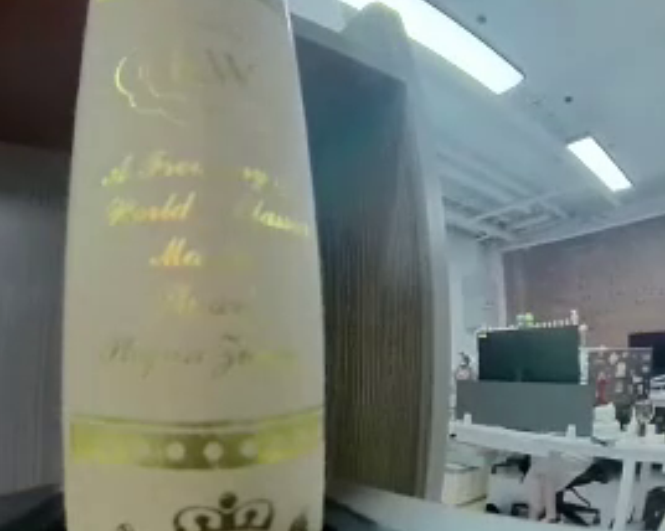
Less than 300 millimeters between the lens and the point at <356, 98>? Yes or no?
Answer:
Yes
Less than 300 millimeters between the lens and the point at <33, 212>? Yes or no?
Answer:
Yes
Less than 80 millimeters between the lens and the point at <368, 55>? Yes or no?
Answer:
No
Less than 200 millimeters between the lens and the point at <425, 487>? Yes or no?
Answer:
Yes
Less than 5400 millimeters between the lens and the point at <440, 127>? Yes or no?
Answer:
Yes
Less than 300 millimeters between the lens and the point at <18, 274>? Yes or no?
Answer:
Yes
